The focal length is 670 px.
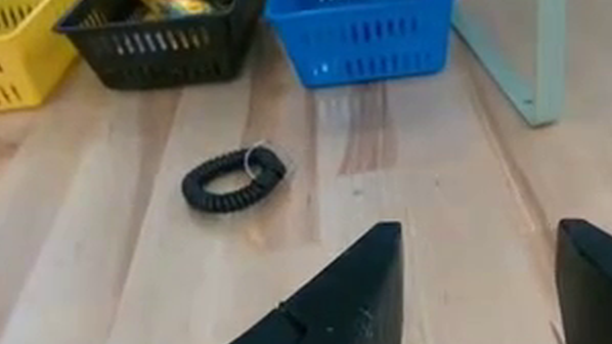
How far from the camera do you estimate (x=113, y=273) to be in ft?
1.067

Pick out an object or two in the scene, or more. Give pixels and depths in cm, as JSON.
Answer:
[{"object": "black basket", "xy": [168, 17], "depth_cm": 42.0}]

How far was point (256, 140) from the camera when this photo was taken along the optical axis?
392mm

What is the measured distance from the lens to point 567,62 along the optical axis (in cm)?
39.7

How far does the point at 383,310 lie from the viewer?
0.081 meters

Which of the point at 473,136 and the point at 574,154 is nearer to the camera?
the point at 574,154

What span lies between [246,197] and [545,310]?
15.5 centimetres

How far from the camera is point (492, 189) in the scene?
0.319 m

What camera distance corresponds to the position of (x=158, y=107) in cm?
44.3

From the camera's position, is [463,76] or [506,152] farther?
[463,76]

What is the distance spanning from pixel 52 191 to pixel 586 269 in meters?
0.346

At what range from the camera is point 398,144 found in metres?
0.362

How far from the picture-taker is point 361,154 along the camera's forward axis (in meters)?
0.362

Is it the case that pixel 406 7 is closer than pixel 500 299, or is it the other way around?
pixel 500 299

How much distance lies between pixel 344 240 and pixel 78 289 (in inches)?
4.67

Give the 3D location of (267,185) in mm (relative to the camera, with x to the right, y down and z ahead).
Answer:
(-18, 6, 345)

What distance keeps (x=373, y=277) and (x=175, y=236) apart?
26.3 cm

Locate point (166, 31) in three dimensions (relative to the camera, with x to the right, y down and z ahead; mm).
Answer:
(-82, -85, 425)
